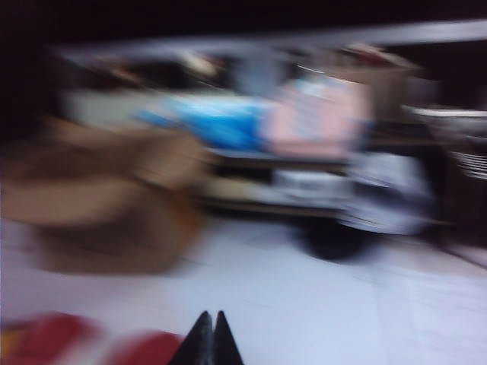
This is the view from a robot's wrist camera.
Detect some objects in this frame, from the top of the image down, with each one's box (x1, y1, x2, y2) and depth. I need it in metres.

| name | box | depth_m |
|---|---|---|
| brown cardboard box | [325, 52, 422, 121] | 0.583 |
| pink bag | [260, 77, 372, 159] | 0.426 |
| blue plastic bag | [135, 97, 269, 150] | 0.476 |
| brown cardboard box | [2, 123, 208, 273] | 0.335 |
| red slipper | [4, 313, 93, 365] | 0.251 |
| red slipper | [107, 332, 183, 365] | 0.233 |

